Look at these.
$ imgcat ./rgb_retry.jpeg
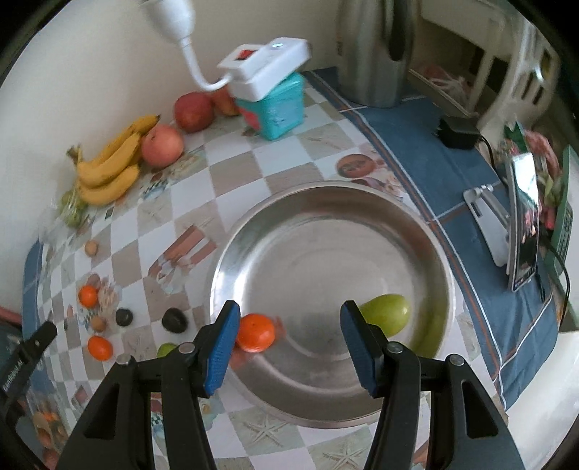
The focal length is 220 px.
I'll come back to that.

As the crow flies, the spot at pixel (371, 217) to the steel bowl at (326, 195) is 55 mm.
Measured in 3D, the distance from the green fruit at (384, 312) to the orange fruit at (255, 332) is 111 mm.
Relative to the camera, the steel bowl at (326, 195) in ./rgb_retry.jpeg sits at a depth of 225 mm.
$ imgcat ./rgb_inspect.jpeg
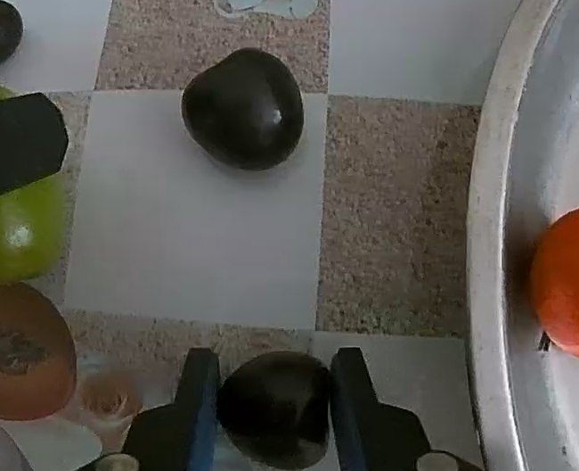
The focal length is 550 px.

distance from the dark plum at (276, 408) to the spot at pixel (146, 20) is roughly 114 mm
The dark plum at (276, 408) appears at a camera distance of 111 mm.
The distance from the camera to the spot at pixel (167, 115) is 144 mm.
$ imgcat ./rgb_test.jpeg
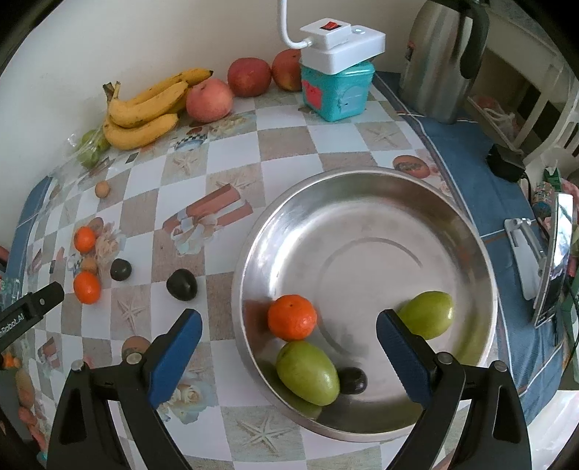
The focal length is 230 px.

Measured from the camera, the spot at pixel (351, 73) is 209 mm away.
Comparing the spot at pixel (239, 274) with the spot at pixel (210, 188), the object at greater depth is the spot at pixel (210, 188).
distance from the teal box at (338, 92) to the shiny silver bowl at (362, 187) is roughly 133 mm
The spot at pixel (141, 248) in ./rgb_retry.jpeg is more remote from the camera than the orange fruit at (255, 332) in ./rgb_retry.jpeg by 80 mm.
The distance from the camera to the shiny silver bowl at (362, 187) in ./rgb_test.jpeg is 207 mm.
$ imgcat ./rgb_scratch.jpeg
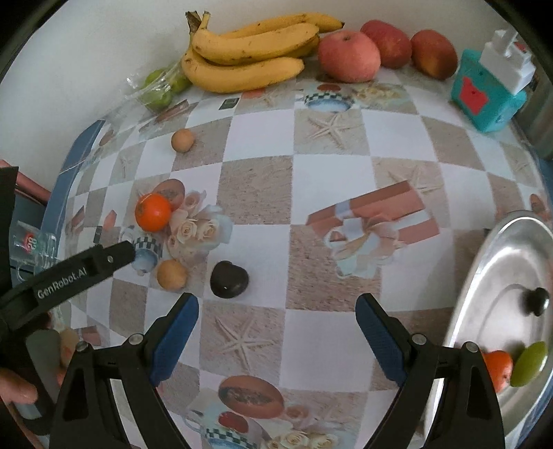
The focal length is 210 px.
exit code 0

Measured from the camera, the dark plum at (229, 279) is 139 mm away.
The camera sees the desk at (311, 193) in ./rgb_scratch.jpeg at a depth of 160 mm.
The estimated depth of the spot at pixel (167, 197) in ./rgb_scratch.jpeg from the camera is 195 mm.
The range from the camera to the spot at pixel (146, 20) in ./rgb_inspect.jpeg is 149 mm.
